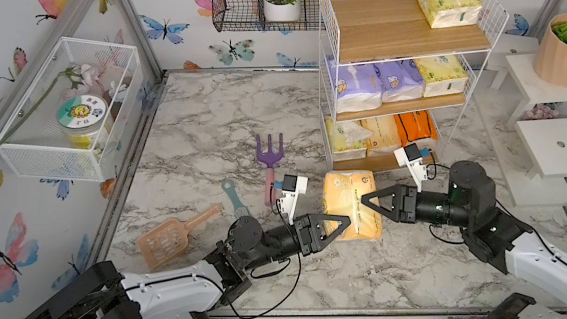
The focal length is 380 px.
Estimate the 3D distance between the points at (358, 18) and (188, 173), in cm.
60.4
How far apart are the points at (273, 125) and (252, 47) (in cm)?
28.0
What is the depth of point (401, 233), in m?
0.900
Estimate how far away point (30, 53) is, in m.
0.732
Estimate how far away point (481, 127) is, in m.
1.091
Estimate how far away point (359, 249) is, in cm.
87.6
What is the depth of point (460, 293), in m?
0.815
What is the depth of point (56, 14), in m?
0.807
